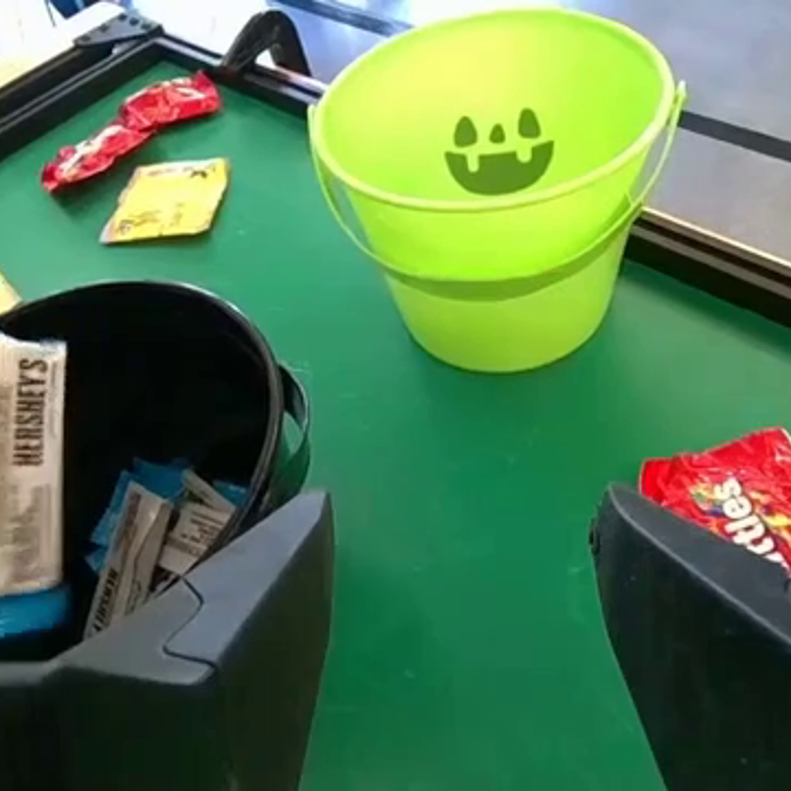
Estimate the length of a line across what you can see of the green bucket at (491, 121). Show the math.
True size ≈ 13.9 cm
Edge pixels: (379, 260), (668, 71)
Apparent size = √((668 - 379)² + (260 - 71)²) = 345 px
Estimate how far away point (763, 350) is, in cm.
33.7
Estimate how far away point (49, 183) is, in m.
0.514
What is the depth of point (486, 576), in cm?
29.2
